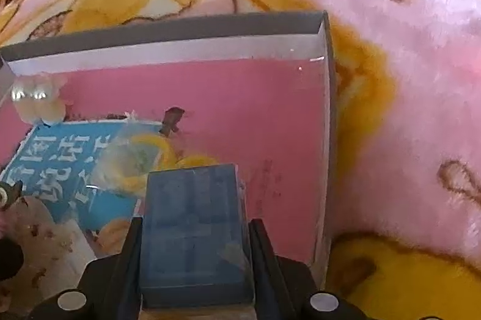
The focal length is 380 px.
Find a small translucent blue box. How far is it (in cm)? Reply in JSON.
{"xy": [194, 231], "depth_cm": 10.3}
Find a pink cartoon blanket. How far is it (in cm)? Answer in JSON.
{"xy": [475, 103], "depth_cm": 17.8}
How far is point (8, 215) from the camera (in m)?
0.15
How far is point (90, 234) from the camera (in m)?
0.20
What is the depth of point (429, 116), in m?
0.18
